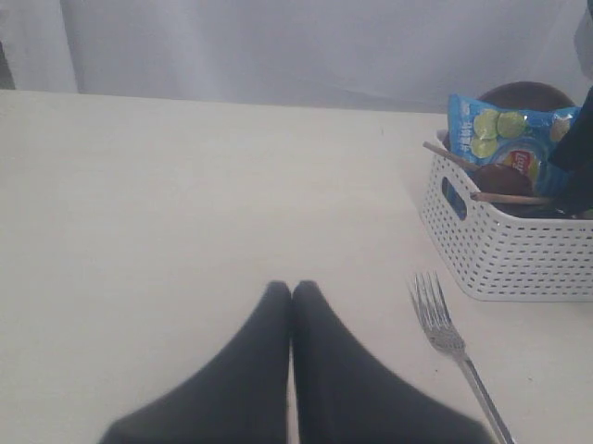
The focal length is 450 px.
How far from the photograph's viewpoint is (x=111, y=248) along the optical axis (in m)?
0.398

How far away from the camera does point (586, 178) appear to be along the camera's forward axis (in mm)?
322

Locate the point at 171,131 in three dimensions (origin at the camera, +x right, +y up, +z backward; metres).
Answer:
(-0.156, 0.088, -0.579)

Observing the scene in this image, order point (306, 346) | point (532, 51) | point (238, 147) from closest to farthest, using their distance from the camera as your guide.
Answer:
1. point (306, 346)
2. point (238, 147)
3. point (532, 51)

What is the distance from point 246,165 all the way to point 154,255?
6.82 inches

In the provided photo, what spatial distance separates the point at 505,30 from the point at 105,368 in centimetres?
71.6

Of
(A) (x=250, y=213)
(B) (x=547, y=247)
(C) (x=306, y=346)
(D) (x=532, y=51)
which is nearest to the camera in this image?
(C) (x=306, y=346)

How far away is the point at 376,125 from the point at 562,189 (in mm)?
336

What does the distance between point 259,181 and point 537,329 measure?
29.5cm

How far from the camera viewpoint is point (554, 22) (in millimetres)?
713

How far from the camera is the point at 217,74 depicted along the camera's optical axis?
0.705 meters

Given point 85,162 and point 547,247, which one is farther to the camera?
point 85,162

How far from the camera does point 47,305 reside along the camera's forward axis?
34.4 cm

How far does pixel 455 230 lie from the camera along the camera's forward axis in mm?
395

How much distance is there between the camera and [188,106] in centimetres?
64.3

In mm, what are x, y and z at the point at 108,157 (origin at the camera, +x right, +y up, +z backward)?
(-209, 49, -516)

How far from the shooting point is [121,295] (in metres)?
0.357

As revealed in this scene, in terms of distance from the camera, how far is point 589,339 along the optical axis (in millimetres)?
362

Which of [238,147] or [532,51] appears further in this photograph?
[532,51]

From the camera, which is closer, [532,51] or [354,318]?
[354,318]

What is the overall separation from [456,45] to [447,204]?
1.348 ft

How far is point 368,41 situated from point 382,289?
452 millimetres

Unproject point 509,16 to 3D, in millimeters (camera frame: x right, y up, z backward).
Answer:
(326, 283, -701)
